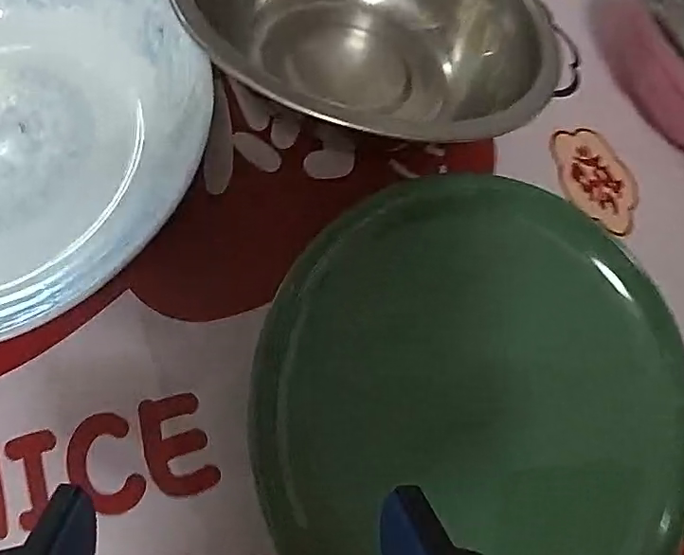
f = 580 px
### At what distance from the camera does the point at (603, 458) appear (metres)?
Approx. 0.196 metres

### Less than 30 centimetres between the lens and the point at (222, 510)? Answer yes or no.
Yes

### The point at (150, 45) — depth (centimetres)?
Approx. 20.5 centimetres

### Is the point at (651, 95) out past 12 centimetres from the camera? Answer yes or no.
Yes

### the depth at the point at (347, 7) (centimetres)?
Approx. 24.6 centimetres

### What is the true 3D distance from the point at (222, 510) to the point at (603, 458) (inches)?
Approx. 5.5 inches

